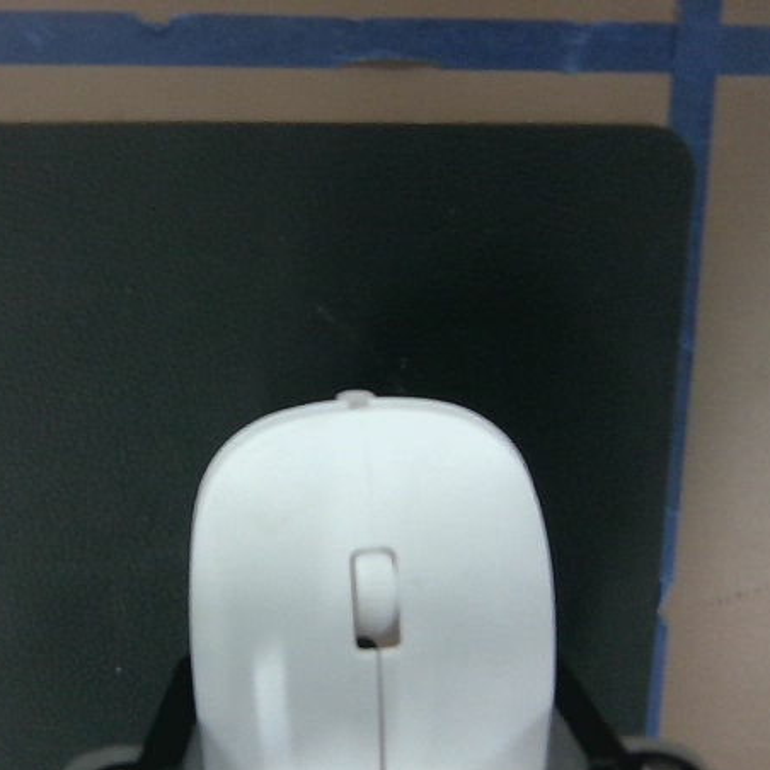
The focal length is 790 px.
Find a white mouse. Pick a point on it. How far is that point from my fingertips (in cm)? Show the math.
Where the fingertips would meet: at (366, 694), depth ≈ 16.0 cm
White mouse: at (375, 600), depth ≈ 13.0 cm
Ahead = object depth − fingertip depth = 13.0 − 16.0 = -3.0 cm
Right of the fingertips ≈ -0.1 cm
Down from the fingertips ≈ -2.6 cm
Straight-line distance = √(ahead² + right² + down²) = √((-3.0)² + (-0.1)² + (-2.6)²) = 4.0 cm
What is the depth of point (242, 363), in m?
0.171
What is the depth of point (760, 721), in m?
0.202
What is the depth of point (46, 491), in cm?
17.5
